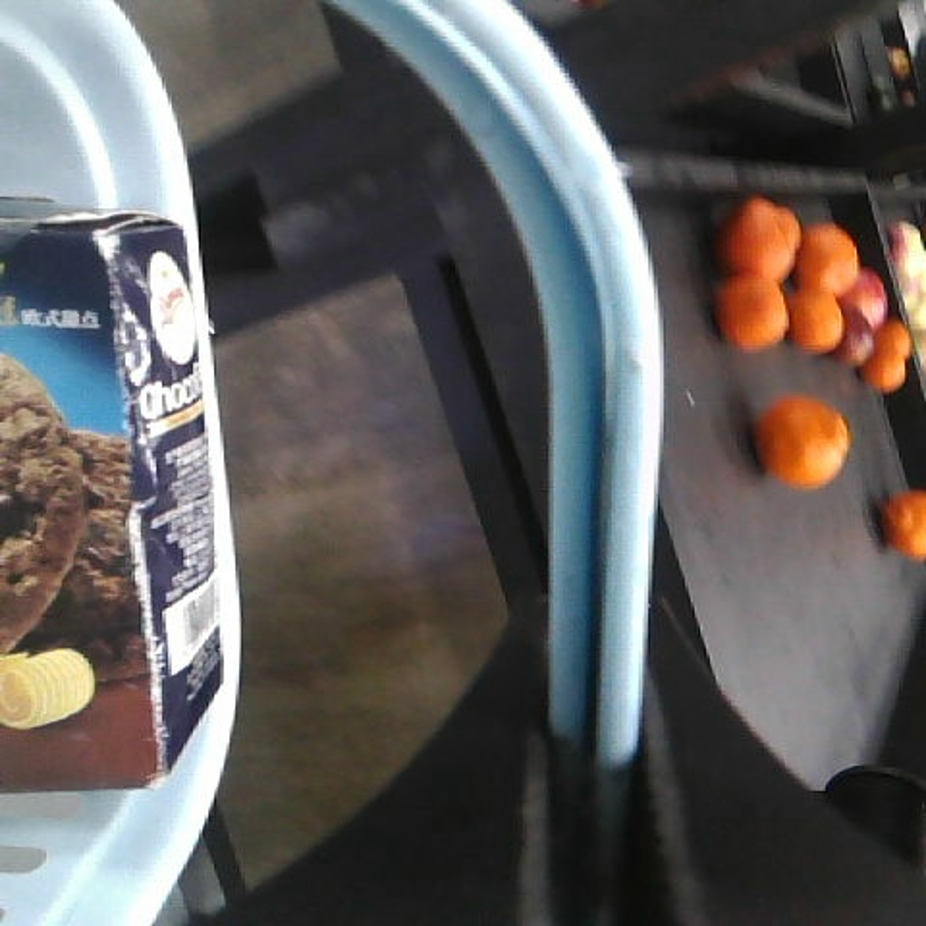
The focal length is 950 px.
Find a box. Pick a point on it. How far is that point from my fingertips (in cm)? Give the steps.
Where the fingertips would meet: pixel (595, 660), depth ≈ 12.0 cm
Box: pixel (108, 599), depth ≈ 19.0 cm
Forward = object depth - fingertip depth = 19.0 - 12.0 = 7.0 cm
Right of the fingertips ≈ -9.6 cm
Down from the fingertips ≈ 0.5 cm
Straight-line distance = sqrt(forward^2 + right^2 + down^2) = sqrt(7.0^2 + (-9.6)^2 + 0.5^2) = 11.9 cm
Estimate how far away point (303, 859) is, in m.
0.065
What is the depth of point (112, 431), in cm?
18.4
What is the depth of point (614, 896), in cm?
8.6
